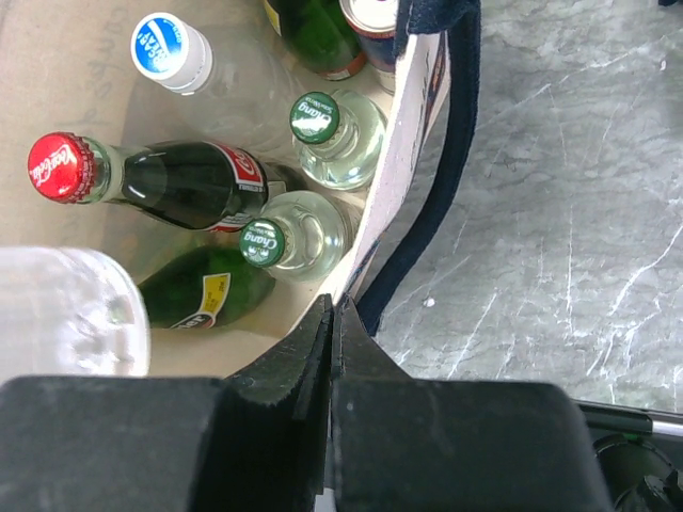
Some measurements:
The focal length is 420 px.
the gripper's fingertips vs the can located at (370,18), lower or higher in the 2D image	lower
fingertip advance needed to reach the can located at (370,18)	181 millimeters
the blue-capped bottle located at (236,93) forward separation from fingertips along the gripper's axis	131 millimeters
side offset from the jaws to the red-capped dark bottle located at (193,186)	left by 80 millimeters
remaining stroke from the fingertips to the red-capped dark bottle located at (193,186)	92 millimeters
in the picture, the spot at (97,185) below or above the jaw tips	above
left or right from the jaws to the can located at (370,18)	right
